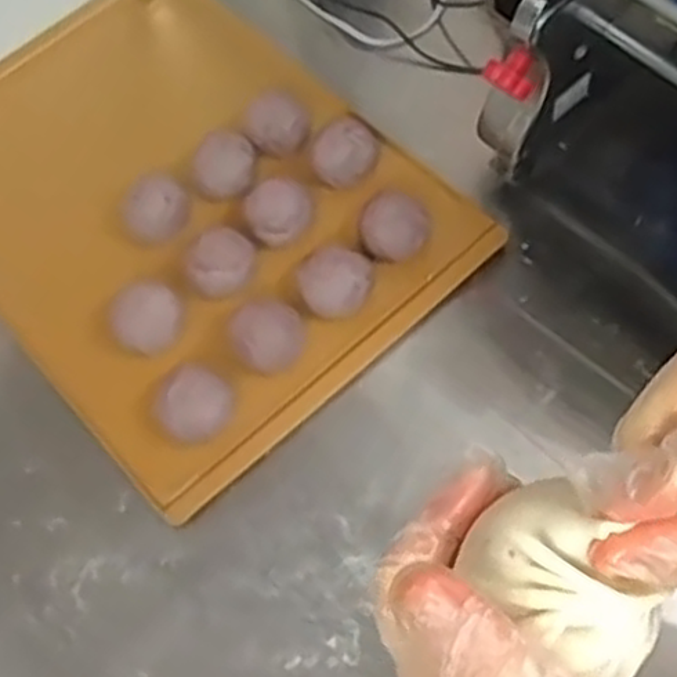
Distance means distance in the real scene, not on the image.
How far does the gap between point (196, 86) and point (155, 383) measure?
30.3 cm

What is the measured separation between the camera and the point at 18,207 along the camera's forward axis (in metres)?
0.764

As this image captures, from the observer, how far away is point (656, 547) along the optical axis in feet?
0.781

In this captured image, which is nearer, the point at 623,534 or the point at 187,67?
the point at 623,534

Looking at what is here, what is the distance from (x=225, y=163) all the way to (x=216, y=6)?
20.2 centimetres

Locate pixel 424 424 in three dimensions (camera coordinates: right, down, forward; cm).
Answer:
(6.0, 6.1, 66.0)

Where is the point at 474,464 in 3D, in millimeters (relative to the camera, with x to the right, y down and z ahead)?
(40, 37, 278)

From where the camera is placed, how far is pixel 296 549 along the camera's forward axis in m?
0.625

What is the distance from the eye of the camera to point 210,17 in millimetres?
844

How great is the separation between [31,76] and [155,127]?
0.122 metres

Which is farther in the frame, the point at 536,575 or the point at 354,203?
the point at 354,203

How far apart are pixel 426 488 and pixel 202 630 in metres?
0.174

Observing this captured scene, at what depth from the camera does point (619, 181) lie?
76.6 cm

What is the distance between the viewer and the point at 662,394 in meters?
0.245

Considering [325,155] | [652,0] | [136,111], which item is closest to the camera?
[652,0]

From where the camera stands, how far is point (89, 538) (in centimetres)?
63.6

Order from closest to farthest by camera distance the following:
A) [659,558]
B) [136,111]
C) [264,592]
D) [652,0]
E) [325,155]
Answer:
[659,558]
[652,0]
[264,592]
[325,155]
[136,111]

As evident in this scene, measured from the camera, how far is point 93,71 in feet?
2.757

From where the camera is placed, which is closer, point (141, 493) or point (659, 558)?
point (659, 558)

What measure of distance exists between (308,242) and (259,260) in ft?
0.169

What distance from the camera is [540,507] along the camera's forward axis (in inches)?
10.26

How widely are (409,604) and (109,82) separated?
2.370ft

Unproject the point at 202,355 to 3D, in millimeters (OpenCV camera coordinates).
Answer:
(-101, 13, 689)
